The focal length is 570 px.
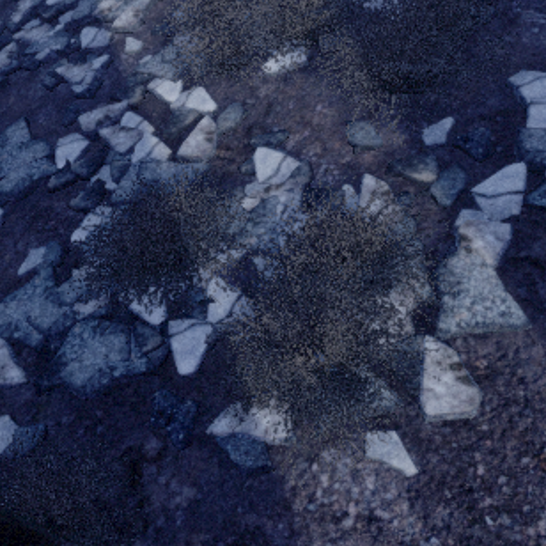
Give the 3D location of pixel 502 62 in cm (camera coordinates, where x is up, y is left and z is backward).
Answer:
(159, -175, -473)

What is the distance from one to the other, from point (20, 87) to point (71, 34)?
2.80 feet

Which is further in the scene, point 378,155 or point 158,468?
point 378,155

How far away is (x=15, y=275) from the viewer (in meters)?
4.47

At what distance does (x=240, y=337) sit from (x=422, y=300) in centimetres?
106

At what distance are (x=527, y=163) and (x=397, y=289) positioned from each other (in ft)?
4.24

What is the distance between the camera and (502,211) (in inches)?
150

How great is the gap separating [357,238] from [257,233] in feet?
2.51

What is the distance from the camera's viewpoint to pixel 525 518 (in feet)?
9.03

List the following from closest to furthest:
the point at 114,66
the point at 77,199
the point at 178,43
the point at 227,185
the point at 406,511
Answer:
1. the point at 406,511
2. the point at 227,185
3. the point at 77,199
4. the point at 178,43
5. the point at 114,66

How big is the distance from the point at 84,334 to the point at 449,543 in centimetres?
262

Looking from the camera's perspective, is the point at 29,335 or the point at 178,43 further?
the point at 178,43

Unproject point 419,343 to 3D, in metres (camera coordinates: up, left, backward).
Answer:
(-0.39, -0.77, -3.09)

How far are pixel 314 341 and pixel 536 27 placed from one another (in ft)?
10.9

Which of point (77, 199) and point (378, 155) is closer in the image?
point (378, 155)

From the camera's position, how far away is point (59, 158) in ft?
16.8

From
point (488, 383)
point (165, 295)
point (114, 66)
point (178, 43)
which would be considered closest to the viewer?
point (488, 383)

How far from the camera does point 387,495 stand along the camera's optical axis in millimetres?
2929

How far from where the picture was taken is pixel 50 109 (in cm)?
578

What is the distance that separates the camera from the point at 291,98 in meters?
5.03

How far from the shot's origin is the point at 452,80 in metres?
4.73

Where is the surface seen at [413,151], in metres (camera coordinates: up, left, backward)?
(0.86, -1.01, -4.36)

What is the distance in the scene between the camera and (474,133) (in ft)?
14.1
